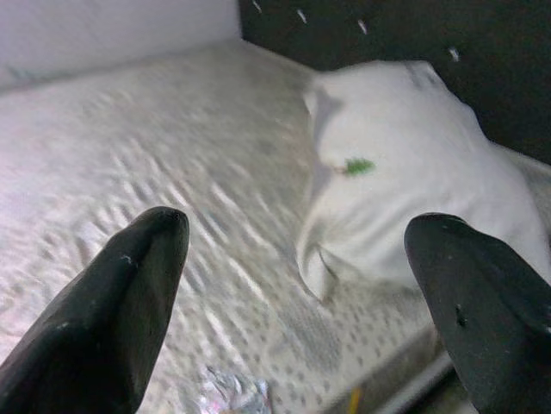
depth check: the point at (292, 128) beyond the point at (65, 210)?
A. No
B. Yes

B

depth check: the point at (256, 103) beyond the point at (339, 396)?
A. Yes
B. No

A

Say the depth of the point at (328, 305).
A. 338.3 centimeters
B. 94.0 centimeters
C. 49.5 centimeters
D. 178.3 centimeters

C

